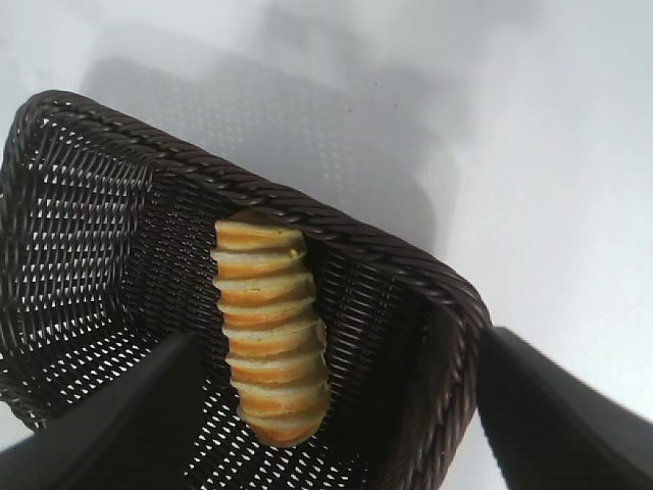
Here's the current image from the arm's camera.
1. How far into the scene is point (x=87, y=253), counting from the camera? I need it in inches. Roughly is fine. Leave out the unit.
14
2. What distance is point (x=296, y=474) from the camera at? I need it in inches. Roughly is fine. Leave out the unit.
12
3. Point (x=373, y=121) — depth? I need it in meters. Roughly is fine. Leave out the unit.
0.33
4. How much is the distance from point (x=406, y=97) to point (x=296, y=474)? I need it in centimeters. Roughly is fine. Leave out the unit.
24
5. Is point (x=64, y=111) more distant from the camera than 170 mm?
yes
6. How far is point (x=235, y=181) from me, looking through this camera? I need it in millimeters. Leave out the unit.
245
